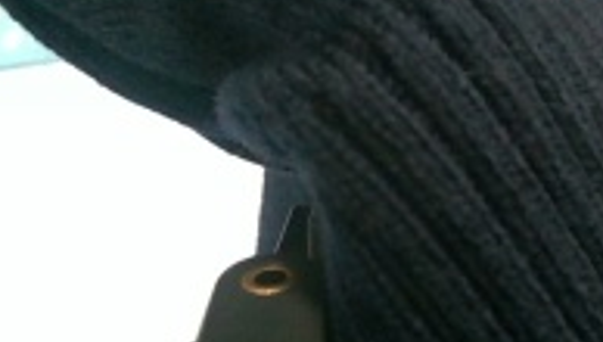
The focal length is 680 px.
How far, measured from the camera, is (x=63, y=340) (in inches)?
11.17

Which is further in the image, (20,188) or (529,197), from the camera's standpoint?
(20,188)

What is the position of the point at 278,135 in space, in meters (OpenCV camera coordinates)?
(-0.002, -0.003, 0.066)

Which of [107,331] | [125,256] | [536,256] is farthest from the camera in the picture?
[125,256]

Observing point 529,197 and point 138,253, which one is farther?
point 138,253

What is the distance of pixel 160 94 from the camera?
84mm

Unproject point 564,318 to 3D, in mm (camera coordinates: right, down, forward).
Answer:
(24, 13, 59)

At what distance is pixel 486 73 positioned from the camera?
59 millimetres

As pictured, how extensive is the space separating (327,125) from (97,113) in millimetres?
340

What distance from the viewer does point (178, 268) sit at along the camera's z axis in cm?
33.0

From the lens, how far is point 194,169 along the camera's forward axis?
38.1cm

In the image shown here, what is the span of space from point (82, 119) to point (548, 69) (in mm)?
343

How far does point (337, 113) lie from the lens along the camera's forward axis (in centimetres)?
6.2

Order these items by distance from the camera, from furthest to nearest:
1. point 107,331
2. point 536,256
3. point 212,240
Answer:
point 212,240, point 107,331, point 536,256

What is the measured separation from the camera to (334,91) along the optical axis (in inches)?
2.43

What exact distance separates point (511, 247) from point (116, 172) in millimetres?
318

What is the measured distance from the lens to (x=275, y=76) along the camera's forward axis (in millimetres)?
66

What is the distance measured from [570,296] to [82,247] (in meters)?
0.28

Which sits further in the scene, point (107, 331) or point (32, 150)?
point (32, 150)

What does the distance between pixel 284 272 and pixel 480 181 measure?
3.0 cm

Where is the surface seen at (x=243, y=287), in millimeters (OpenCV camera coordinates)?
(-6, 13, 78)

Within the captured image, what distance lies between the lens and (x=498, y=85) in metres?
0.06
